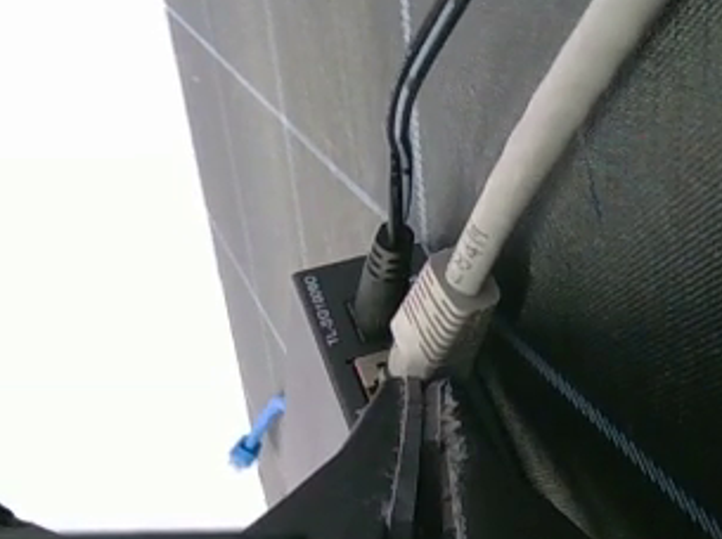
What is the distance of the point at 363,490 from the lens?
0.313ft

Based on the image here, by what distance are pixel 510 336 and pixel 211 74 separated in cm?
24.9

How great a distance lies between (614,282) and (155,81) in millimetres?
434

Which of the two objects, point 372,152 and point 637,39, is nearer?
point 637,39

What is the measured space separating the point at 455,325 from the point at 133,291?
445 millimetres

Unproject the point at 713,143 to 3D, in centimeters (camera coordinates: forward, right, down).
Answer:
(8.2, 3.2, -1.2)

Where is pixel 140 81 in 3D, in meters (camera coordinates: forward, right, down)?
(0.503, -0.115, -0.099)

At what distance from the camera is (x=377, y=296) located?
0.497 feet

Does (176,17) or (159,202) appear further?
(159,202)

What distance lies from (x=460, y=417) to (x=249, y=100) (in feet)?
0.66

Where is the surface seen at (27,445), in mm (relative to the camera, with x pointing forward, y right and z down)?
(573, -200, 106)

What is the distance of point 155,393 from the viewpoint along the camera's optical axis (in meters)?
0.58

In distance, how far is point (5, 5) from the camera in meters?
0.47

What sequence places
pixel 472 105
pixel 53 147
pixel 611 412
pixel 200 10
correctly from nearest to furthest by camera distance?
pixel 611 412, pixel 472 105, pixel 200 10, pixel 53 147

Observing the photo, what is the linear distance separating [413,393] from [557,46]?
0.05 metres

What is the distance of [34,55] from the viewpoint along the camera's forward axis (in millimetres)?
484

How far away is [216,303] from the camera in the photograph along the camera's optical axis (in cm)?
56.7

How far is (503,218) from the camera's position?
114 millimetres

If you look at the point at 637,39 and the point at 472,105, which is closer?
the point at 637,39

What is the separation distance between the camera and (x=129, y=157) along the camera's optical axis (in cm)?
51.7

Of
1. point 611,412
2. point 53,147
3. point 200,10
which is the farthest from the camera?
point 53,147

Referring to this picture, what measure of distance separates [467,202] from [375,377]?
32 millimetres

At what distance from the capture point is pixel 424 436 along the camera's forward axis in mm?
126
